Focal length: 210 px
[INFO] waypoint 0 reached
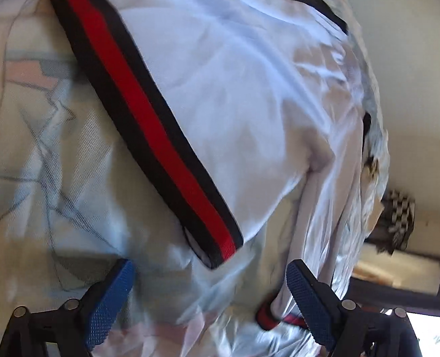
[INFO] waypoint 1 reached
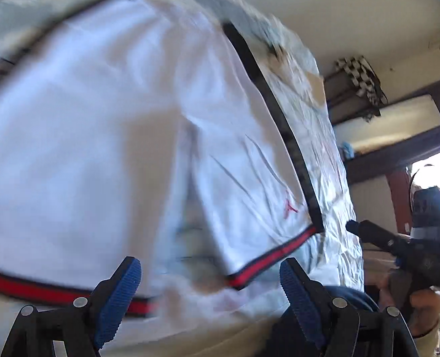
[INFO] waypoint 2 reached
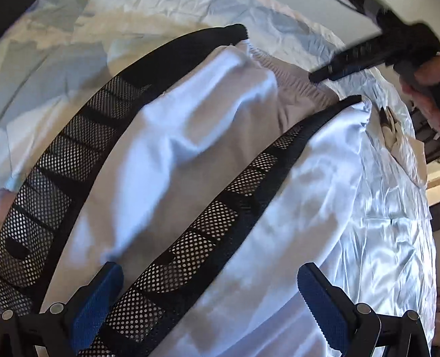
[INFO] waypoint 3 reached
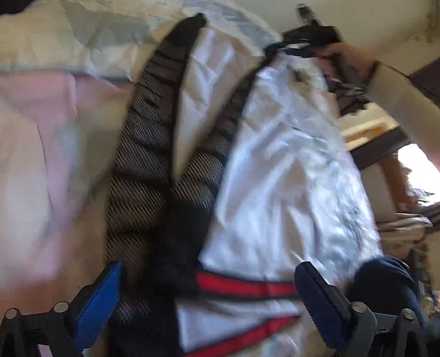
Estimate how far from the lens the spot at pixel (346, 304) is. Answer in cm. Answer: 6.1
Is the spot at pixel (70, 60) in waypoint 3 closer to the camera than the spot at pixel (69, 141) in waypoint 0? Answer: nope
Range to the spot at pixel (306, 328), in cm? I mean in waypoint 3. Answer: 22.0
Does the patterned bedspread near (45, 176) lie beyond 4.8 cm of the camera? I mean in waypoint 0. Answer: yep
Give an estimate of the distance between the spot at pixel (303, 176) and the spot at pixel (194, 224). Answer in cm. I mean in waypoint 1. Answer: 32.7
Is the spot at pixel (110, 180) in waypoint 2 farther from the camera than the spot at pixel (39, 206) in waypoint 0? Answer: yep
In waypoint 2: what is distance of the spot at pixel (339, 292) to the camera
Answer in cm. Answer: 6.9
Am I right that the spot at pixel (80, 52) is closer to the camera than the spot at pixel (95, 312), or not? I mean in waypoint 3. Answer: nope
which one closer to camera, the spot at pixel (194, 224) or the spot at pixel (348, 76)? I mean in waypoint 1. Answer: spot at pixel (194, 224)
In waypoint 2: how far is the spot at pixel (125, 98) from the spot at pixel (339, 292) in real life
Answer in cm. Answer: 17.9
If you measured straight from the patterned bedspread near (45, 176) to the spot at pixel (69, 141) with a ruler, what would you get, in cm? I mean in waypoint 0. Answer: 2.2
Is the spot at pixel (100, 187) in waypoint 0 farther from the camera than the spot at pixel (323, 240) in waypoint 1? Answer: nope
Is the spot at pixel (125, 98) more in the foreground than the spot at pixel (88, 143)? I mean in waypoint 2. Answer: nope
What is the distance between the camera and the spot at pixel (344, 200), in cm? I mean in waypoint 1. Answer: 63.1
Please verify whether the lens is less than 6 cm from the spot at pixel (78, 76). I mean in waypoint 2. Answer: nope
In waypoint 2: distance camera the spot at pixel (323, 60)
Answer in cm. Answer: 38.0
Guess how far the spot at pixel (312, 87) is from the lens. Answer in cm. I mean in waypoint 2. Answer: 23.1
